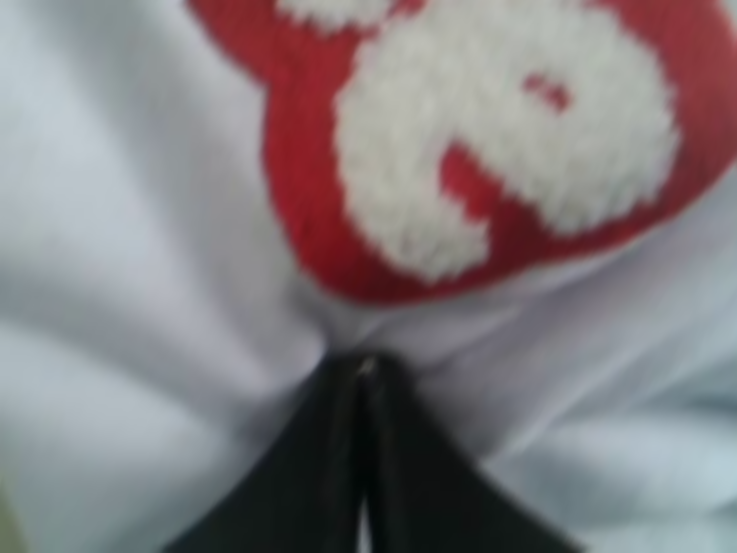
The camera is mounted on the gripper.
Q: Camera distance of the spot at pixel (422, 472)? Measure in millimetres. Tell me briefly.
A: Estimated at 80 mm.
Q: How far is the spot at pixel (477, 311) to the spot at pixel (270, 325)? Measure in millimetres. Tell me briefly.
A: Best guess: 34 mm.
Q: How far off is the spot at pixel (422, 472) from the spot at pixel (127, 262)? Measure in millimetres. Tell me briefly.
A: Somewhere around 52 mm.
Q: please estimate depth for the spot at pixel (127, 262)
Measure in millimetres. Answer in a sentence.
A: The spot at pixel (127, 262) sits about 97 mm away.
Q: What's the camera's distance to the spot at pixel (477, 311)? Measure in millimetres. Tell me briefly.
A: About 107 mm.
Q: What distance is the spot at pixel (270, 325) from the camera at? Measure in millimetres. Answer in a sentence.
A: That's 105 mm.
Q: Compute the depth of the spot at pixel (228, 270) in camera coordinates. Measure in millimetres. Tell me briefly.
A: 102 mm or so.
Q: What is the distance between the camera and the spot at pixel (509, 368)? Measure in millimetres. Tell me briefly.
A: Around 108 mm.
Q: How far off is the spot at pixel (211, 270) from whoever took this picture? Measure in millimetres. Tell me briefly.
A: Roughly 101 mm.
